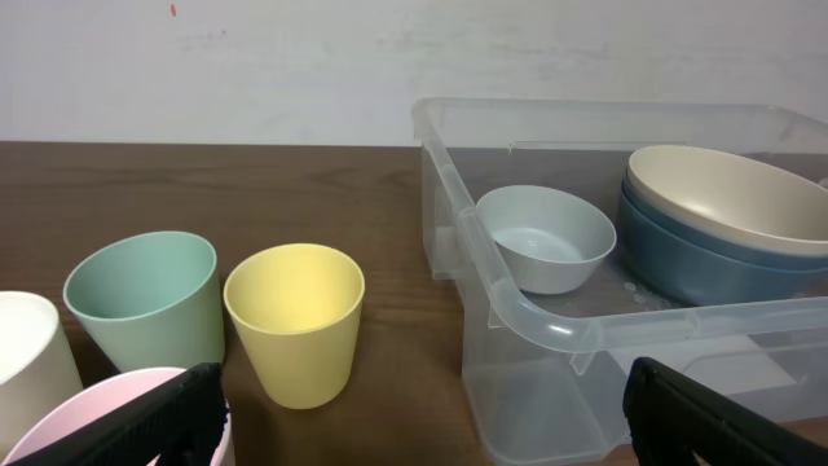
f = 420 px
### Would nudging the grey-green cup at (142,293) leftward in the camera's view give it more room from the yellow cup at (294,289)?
Yes.

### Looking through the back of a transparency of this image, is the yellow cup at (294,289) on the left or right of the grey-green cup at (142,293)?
Left.

